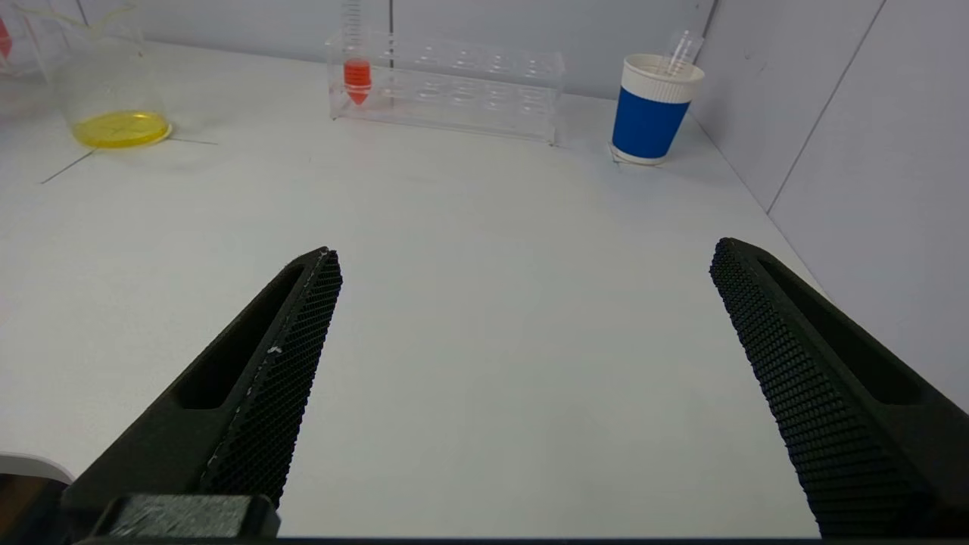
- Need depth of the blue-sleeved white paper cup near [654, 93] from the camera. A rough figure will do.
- 45 cm
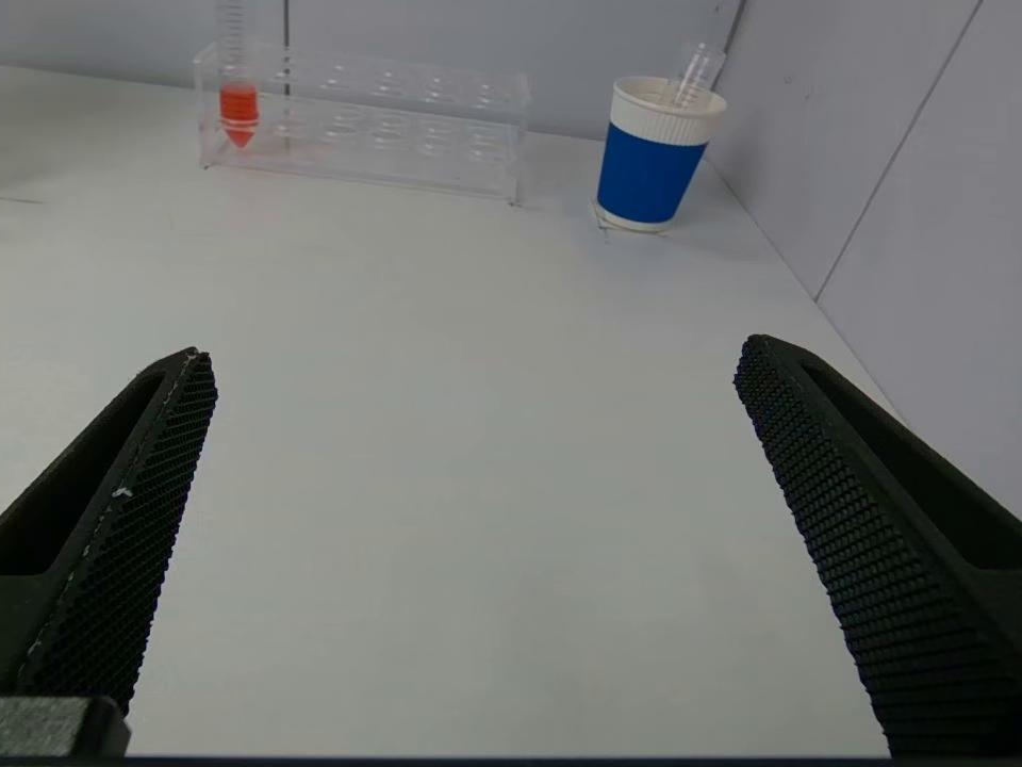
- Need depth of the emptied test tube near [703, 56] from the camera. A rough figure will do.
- 62 cm
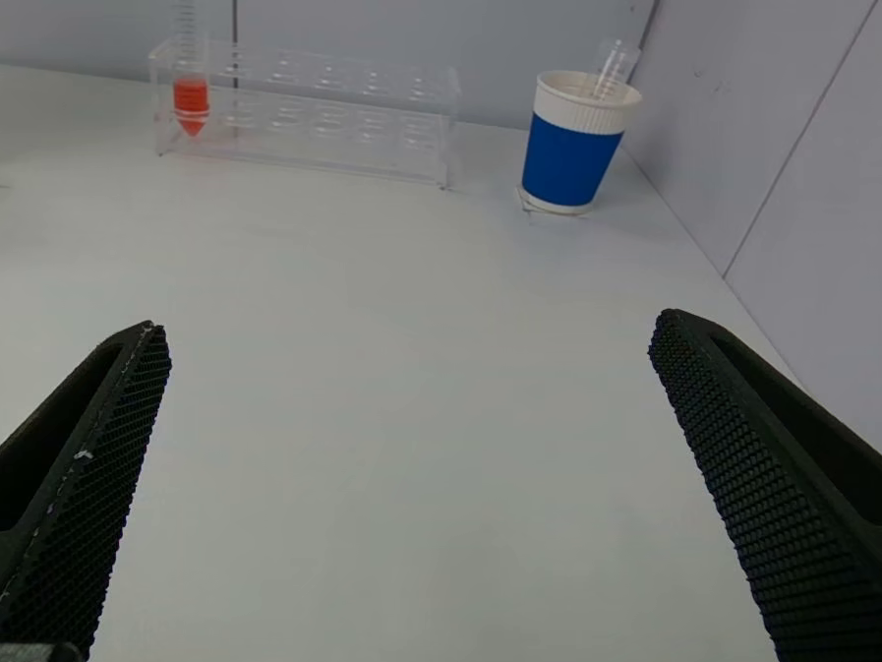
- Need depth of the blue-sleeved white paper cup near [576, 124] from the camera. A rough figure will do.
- 45 cm
